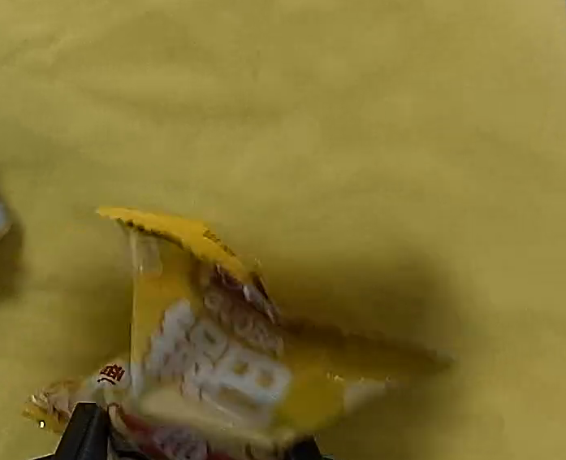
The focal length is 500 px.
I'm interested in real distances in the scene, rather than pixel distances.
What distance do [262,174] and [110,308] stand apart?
0.176ft

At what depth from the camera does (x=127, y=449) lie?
0.317ft

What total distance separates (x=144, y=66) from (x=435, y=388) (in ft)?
0.40

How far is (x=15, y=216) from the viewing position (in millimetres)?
119

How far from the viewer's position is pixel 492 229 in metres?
0.13

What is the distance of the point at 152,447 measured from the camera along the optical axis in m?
0.10

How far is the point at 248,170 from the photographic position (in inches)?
4.85

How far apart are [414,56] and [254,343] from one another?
0.08m

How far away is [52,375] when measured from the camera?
12.6 centimetres

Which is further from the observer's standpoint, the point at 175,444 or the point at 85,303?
the point at 85,303

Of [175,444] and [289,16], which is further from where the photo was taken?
[289,16]

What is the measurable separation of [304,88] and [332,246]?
41mm

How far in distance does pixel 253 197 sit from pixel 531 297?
8.8 cm

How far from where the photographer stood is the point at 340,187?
126 mm

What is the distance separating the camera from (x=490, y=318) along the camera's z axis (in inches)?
5.39

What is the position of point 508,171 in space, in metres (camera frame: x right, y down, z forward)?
(0.064, -0.017, 0.130)

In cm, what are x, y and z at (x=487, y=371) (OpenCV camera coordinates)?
(6.4, 4.1, 14.0)

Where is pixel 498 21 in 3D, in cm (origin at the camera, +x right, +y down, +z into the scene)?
(6.3, -5.9, 12.4)

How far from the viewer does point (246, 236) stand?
126 mm
